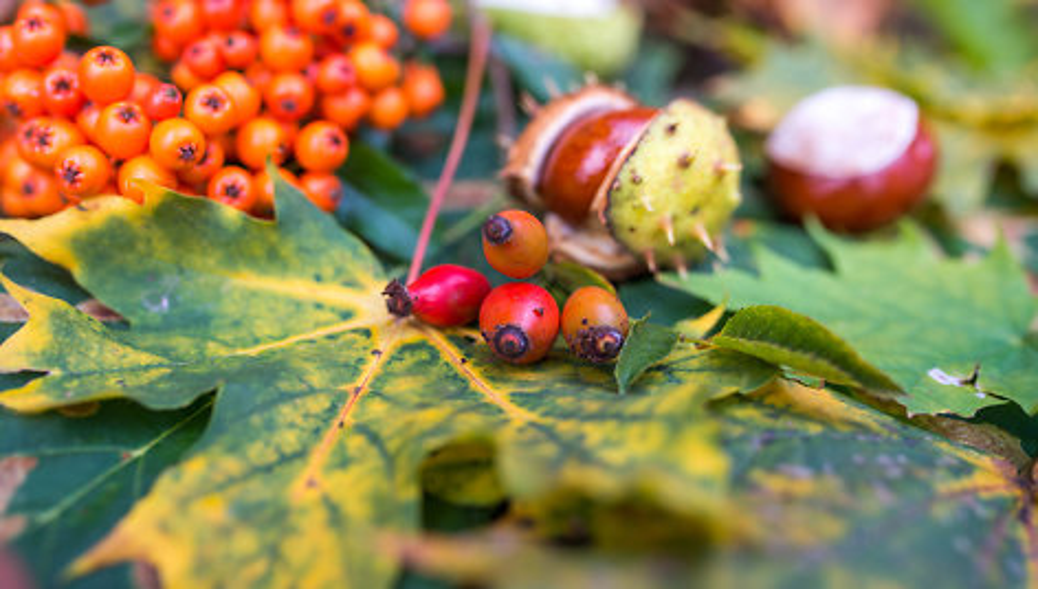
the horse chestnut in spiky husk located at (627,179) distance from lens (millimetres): 181
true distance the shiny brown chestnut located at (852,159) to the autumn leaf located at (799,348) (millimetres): 98
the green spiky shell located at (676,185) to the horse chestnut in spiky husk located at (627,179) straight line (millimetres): 10
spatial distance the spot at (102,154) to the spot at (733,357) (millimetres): 110
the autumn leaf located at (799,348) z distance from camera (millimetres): 146
